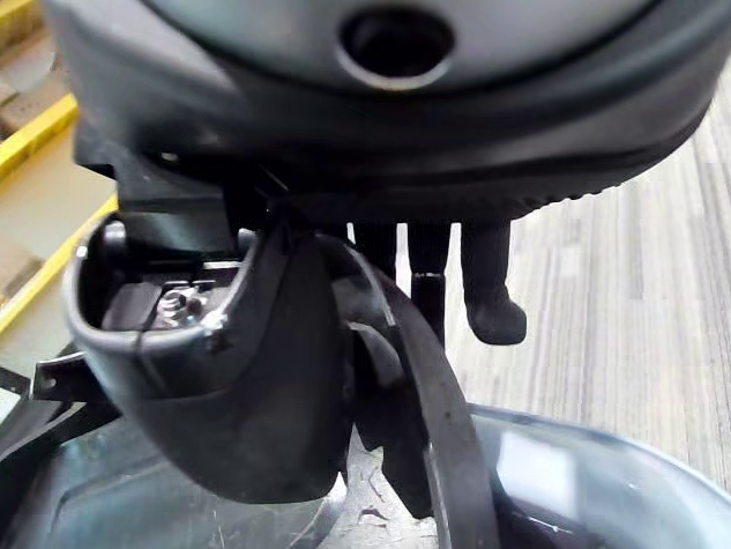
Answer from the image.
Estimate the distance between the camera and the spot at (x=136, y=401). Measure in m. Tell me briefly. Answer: Roughly 0.061 m.
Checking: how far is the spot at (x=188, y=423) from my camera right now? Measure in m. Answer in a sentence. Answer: I'd estimate 0.063 m.
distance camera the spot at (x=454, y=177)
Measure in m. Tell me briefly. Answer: Depth: 0.061 m.
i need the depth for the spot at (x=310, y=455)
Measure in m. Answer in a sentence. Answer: I'd estimate 0.077 m.
